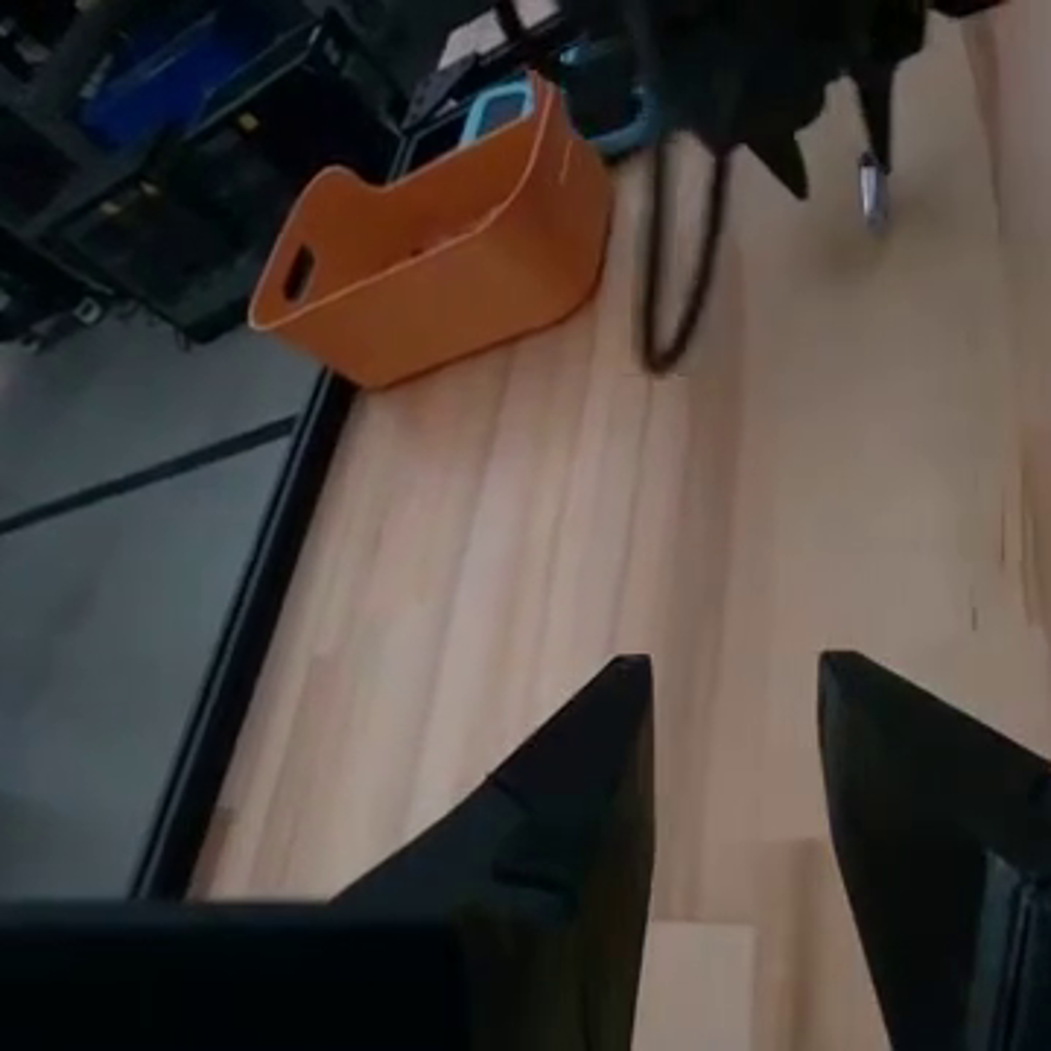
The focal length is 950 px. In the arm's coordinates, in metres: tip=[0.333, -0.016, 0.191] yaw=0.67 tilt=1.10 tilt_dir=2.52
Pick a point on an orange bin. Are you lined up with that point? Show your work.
Orange bin: pixel (433, 264)
Going straight down, the gripper lands at: (1041, 1024)
Gap right in the image ~ -0.187 m
Gap up in the image ~ 0.348 m
Image right, in the arm's axes = (cos(yaw), sin(yaw)) = (cos(0.67), sin(0.67)) = (0.784, 0.621)
Image up, in the arm's axes = (-sin(yaw), cos(yaw)) = (-0.621, 0.784)
Move = gap right * image right + gap up * image up = -0.187 * (0.784, 0.621) + 0.348 * (-0.621, 0.784) = (-0.363, 0.157) m
Goal = tip + move = (0.333, -0.016) + (-0.363, 0.157) = (-0.030, 0.141) m
Length of the move = sqrt((-0.363)**2 + 0.157**2) = 0.395 m
Lined up (within 0.02 m)? 0.395 >= 0.02, so no
